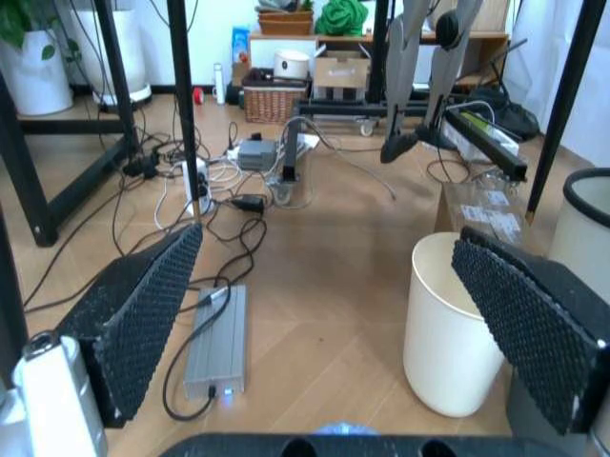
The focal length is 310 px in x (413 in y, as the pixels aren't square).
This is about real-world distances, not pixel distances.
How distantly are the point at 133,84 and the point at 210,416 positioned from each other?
7.151ft

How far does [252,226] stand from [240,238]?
7.4 cm

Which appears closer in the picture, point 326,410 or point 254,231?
point 326,410

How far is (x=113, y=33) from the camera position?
5.022ft

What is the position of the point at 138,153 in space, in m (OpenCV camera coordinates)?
(-0.928, -0.330, 1.726)

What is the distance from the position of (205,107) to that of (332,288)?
6.012 feet

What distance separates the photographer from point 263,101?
206.1cm

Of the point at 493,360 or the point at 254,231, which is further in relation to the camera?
the point at 254,231

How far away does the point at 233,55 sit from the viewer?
232.2 cm

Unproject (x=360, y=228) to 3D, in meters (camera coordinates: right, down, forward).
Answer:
(0.224, -0.011, 1.220)

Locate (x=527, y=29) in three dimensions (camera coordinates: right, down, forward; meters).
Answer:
(1.407, -0.960, 1.932)

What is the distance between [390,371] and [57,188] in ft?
5.21

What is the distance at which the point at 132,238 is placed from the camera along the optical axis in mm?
1164

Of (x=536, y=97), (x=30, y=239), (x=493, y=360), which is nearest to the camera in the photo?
(x=493, y=360)

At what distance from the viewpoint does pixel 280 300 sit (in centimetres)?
94.6

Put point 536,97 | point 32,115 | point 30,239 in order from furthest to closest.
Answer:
point 32,115 → point 536,97 → point 30,239

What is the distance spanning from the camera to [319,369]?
781 mm

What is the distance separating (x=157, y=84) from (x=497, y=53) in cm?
263.4

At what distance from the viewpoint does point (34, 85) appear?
216.8 centimetres

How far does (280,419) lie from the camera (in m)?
0.69

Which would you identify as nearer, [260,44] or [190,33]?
[260,44]

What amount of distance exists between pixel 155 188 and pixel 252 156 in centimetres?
46.3

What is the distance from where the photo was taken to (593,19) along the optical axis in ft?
2.98
